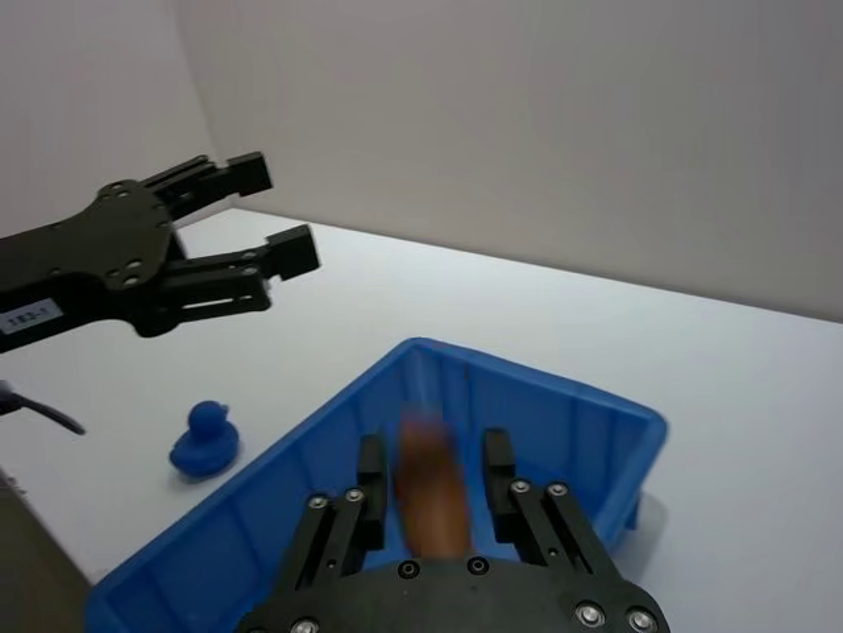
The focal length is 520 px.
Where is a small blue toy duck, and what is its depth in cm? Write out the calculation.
Location: (204, 441)
Endpoints: (191, 479), (227, 407)
Size in pixels = √((227 − 191)² + (479 − 407)²) = 80 px
True size ≈ 5.7 cm
Distance = focal length × true size / size in pixels = 520 × 5.7 / 80 = 37.0 cm
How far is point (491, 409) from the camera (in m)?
0.347
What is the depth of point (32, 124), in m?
0.678
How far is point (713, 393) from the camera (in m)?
0.389
